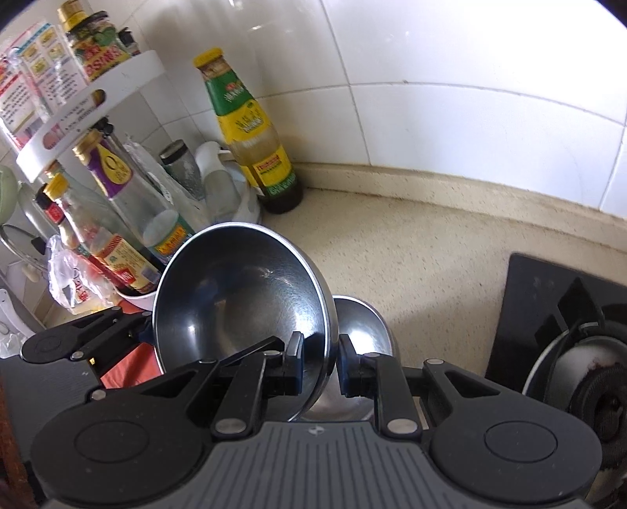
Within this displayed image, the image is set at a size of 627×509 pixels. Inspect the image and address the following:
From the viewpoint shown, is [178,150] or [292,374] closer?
[292,374]

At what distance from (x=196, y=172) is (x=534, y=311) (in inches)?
22.02

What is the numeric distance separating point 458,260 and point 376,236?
0.110 metres

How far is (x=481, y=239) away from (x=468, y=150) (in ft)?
0.358

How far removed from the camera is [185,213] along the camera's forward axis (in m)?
0.348

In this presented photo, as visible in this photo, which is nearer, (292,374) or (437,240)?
(292,374)

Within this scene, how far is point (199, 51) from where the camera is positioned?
0.321 meters

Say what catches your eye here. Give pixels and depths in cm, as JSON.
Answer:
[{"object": "bowl", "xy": [243, 302], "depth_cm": 16.3}, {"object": "black gas hob", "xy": [557, 309], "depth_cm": 23.0}]

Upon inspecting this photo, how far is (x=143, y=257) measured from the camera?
1.132 ft

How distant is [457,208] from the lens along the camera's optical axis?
353mm

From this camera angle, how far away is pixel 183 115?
467mm

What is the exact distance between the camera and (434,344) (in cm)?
26.7

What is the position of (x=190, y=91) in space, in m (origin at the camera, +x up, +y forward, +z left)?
(0.314, 0.403, 0.219)

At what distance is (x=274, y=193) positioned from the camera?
1.371 feet

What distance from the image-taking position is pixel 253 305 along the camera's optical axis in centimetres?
16.0

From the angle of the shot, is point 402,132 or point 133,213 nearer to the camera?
point 133,213

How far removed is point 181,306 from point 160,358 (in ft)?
0.111

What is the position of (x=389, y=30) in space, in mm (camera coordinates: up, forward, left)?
(245, 214, -75)
